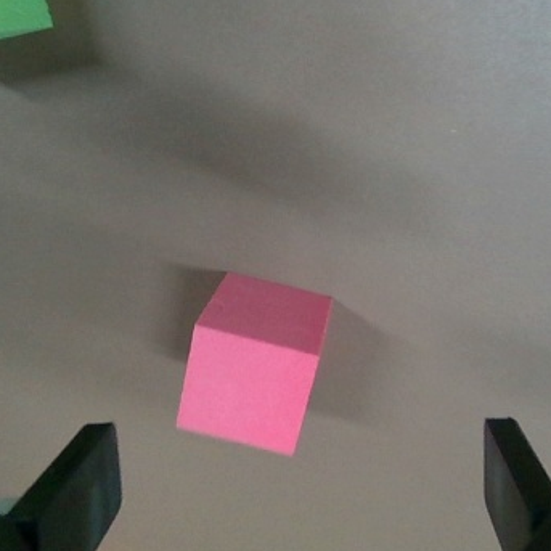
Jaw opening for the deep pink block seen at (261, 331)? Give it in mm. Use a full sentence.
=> The span of the deep pink block seen at (261, 331) from edge to edge is 57 mm.
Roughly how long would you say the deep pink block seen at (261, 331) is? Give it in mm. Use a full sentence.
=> In real life, the deep pink block seen at (261, 331) is about 81 mm long.
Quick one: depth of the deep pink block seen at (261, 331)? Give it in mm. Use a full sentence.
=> Seen from the camera, the deep pink block seen at (261, 331) lies at a depth of 289 mm.
